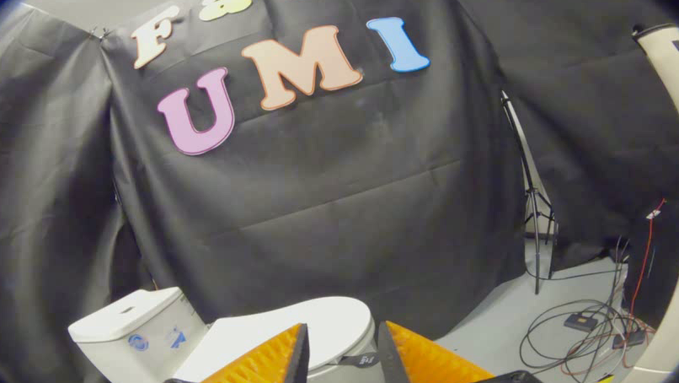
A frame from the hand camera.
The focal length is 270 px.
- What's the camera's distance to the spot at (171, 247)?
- 30.3 inches
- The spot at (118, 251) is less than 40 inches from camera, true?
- yes
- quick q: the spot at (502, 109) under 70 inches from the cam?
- yes
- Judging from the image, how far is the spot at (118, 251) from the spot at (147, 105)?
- 23.3 inches
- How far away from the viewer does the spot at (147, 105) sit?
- 29.9 inches
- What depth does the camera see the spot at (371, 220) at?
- 31.3 inches
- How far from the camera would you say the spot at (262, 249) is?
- 30.9 inches
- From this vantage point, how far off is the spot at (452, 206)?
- 32.0 inches
